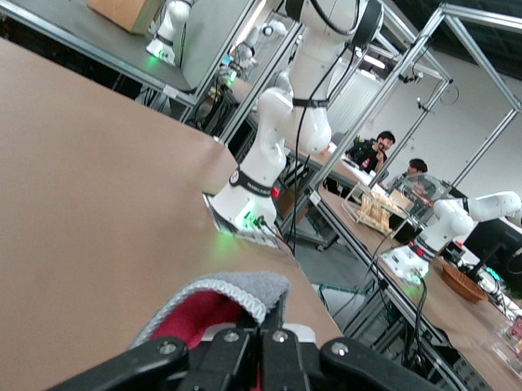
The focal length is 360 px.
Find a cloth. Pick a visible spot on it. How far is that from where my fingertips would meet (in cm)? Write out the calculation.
Where the fingertips would meet: pixel (264, 308), depth ~ 16.4 cm
Cloth: pixel (216, 298), depth ~ 16.2 cm
Forward = object depth - fingertip depth = 16.2 - 16.4 = -0.2 cm
Right of the fingertips ~ -2.1 cm
Down from the fingertips ~ -0.5 cm
Total distance = sqrt(forward**2 + right**2 + down**2) = sqrt((-0.2)**2 + (-2.1)**2 + (-0.5)**2) = 2.2 cm
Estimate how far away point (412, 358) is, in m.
1.456
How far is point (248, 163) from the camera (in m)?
1.056
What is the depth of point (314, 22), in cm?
79.0
